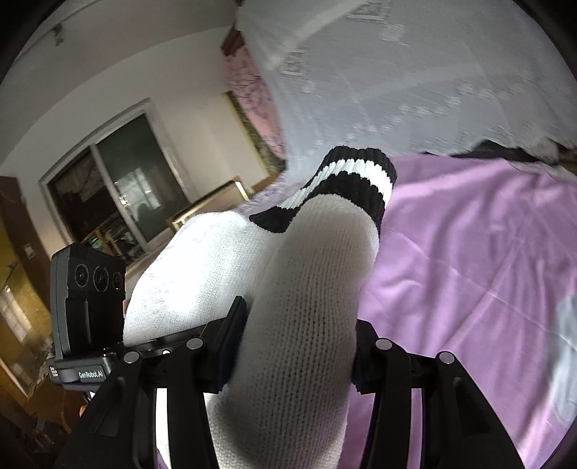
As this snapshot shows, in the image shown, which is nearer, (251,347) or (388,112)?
(251,347)

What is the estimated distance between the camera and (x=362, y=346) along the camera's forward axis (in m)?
0.085

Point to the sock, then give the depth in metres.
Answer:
(303,325), 0.086 metres

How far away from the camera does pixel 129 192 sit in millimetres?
1368

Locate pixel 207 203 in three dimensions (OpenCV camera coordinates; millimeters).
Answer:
(-628, -314, 1582)

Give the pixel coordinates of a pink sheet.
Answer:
(469, 260)

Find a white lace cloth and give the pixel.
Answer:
[415,72]

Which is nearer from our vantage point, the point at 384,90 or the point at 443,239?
the point at 443,239

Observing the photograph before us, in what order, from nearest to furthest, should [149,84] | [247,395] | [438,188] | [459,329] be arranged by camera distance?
1. [247,395]
2. [459,329]
3. [438,188]
4. [149,84]

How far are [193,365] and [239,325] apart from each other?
35 mm

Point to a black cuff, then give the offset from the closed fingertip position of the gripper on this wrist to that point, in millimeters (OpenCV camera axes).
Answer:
(361, 170), offset (50, -91, 21)

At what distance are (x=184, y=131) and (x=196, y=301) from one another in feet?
5.641

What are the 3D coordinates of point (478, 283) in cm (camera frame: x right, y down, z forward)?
(22.9, 4.7, 19.5)

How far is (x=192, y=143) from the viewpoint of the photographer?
4.763 feet

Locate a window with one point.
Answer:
(119, 188)

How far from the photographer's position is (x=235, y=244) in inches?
6.54

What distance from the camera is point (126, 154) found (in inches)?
50.36

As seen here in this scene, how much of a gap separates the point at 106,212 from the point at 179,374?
207.4cm

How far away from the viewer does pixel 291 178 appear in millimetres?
1046

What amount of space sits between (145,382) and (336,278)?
0.096m

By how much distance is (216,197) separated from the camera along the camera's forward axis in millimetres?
1594

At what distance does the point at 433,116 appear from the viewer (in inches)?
19.22
